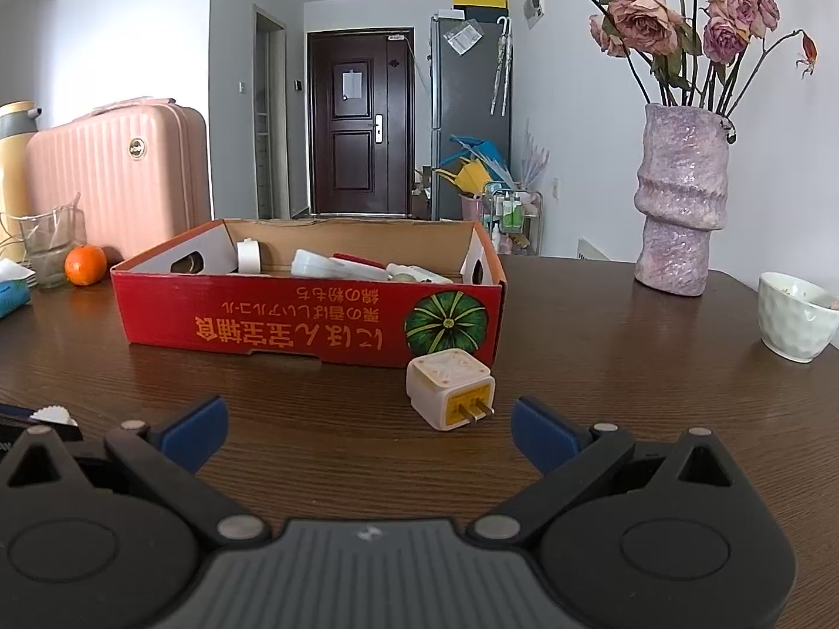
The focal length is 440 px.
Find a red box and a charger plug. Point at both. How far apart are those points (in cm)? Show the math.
Red box: at (310, 324), depth ≈ 32.0 cm
Charger plug: at (449, 388), depth ≈ 24.4 cm
Gap across the image ≈ 9.5 cm
Depth gap = 32.0 - 24.4 = 7.6 cm
Total distance = √(gap across the image² + depth gap²) = √(9.5² + 7.6²) = 12.2 cm
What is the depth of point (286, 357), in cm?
34.2
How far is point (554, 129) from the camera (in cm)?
172.5
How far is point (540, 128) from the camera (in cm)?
198.1
